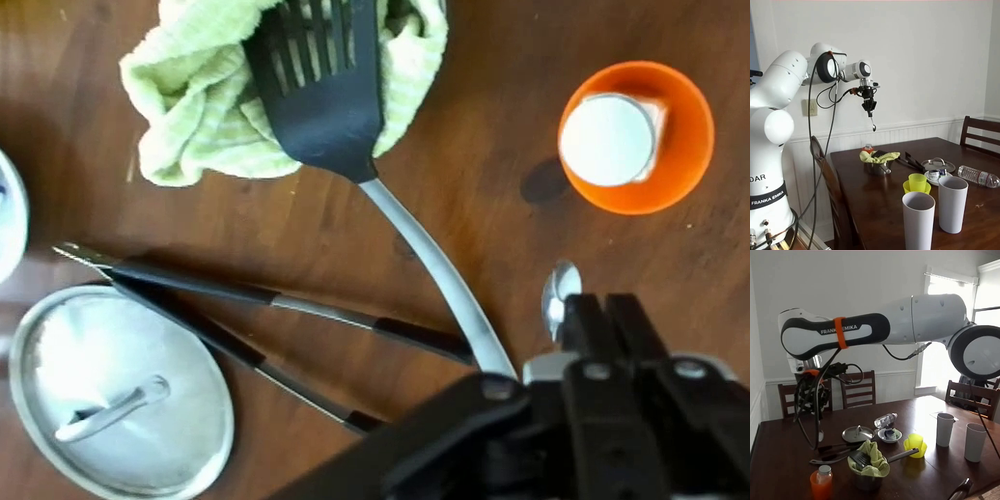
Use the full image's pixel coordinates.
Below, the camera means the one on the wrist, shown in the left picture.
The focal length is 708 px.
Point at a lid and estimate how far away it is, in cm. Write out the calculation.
Pixel: (123, 396)
Opposite edges: (13, 339), (225, 462)
Span in the image = √((225 - 13)² + (462 - 339)²) = 245 px
Actual span ≈ 19.4 cm
Depth = focal length · actual span / span in the image = 708 · 19.4 / 245 = 56.1 cm
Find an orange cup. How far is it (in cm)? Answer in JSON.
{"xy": [688, 146], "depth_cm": 36.6}
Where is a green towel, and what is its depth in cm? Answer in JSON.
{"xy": [191, 106], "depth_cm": 37.0}
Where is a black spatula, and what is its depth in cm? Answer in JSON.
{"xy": [327, 97], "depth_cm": 36.7}
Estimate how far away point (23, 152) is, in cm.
52.2
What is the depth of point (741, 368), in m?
0.475
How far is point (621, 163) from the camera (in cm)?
34.3
